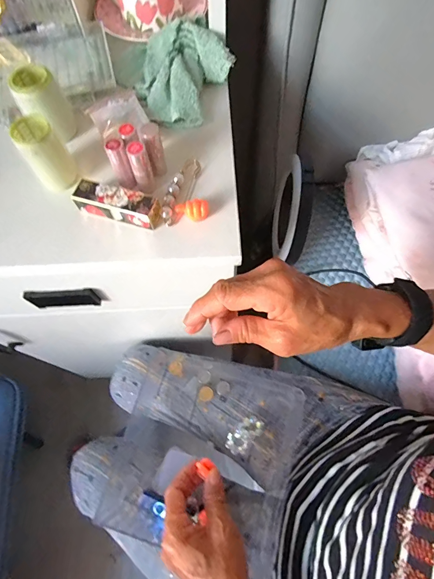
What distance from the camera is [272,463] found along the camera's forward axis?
493 mm

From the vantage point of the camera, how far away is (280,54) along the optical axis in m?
0.441

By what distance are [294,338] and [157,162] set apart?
209 mm

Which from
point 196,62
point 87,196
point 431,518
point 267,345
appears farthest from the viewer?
point 196,62

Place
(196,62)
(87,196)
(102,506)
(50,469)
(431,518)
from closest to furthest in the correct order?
(431,518)
(87,196)
(196,62)
(102,506)
(50,469)

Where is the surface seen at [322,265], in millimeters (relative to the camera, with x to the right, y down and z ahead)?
(196, -45, 646)

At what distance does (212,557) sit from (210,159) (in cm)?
36.4

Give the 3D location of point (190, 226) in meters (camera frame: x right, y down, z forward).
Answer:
(-0.024, -0.059, 0.322)

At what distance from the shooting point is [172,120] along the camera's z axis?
357 mm

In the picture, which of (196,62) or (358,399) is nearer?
(196,62)

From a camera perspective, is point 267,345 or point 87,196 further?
point 87,196

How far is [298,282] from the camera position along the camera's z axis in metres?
0.252

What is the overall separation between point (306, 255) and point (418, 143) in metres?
0.252

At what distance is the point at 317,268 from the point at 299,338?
16.29 inches

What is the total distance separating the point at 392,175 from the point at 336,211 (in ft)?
0.614

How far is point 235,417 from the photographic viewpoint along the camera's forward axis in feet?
1.685

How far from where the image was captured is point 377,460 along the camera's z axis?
1.095ft

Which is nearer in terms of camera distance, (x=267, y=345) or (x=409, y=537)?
(x=409, y=537)

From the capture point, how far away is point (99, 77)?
0.367 meters

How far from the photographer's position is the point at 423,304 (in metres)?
0.295

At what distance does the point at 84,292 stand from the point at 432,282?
44.7cm

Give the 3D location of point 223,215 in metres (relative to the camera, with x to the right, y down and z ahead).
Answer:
(0.006, -0.070, 0.328)

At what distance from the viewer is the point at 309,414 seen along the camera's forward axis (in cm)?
49.6
